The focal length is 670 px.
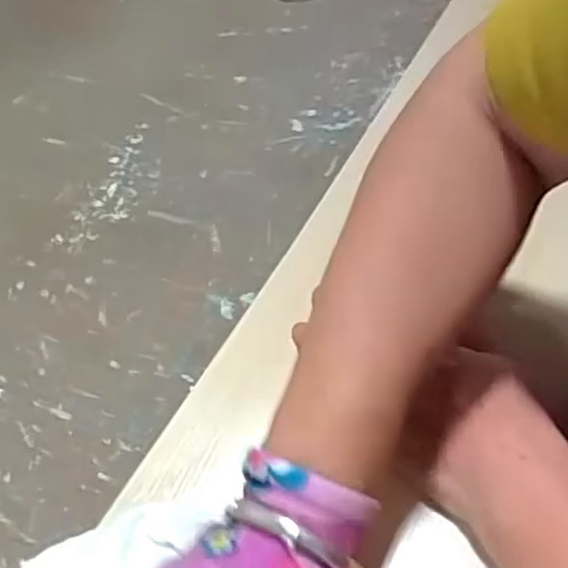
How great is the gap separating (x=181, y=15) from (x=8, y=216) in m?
0.387

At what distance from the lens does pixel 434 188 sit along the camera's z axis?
307 mm

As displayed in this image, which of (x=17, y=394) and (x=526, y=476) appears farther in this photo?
(x=17, y=394)

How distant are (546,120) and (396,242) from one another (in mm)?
78

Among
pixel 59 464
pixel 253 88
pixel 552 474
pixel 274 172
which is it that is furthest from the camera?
pixel 253 88

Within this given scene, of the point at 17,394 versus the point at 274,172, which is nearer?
the point at 17,394

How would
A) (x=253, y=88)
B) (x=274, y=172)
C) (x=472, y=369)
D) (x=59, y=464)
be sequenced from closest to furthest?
(x=472, y=369), (x=59, y=464), (x=274, y=172), (x=253, y=88)

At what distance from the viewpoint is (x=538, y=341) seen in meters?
0.414

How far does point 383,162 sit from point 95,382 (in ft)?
0.843

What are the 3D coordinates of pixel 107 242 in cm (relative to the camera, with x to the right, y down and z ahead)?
(-14.9, -3.5, 55.6)

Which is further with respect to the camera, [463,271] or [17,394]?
[17,394]

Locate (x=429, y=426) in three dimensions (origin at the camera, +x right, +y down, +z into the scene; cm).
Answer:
(7.3, 7.2, 34.9)

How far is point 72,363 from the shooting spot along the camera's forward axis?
1.553ft

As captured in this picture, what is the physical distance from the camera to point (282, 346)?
1.401ft

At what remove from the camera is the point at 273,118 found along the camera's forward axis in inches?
26.54

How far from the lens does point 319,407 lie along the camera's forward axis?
11.34 inches

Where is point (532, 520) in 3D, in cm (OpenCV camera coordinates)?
(11.0, 10.5, 31.1)

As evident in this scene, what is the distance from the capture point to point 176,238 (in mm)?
558

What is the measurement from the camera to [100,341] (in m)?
0.488

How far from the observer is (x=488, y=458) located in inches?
13.09

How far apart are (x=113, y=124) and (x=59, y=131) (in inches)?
2.21

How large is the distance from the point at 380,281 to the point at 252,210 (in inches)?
11.61

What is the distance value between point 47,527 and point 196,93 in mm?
482
